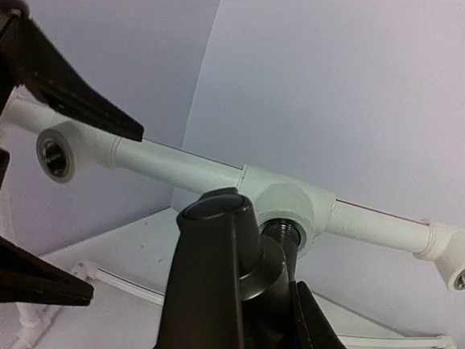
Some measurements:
Q: Sideways move to line up with the white tee fitting near (454, 248), please. (in mm)
A: 156 mm to the right
Q: Which way must you shift to be aligned with the white pipe near (356, 222): left or right?
A: Right
Q: How far ahead, along the approach direction, is the white tee fitting near (454, 248) from the gripper fingers? (in mm)
A: Approx. 53 mm
